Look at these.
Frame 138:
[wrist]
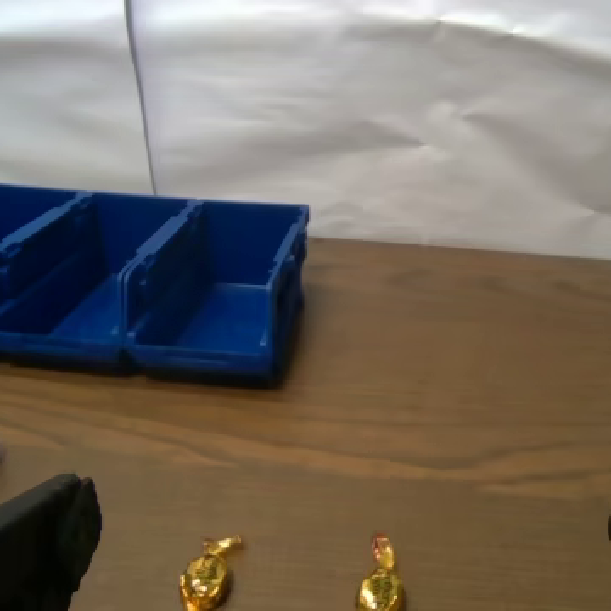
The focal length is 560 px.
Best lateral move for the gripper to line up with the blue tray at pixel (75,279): left.
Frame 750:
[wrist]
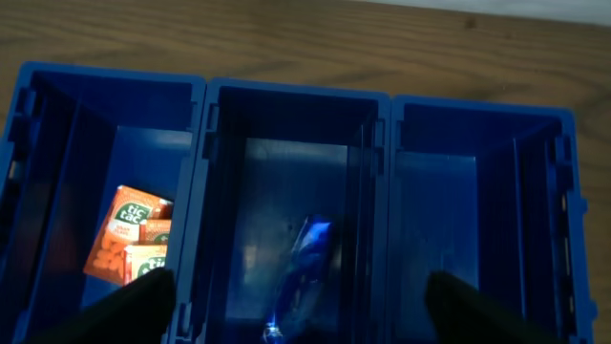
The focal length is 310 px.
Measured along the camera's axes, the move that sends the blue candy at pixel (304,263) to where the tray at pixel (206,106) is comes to 5.2 cm to the left, 9.3 cm up and 3.7 cm back.
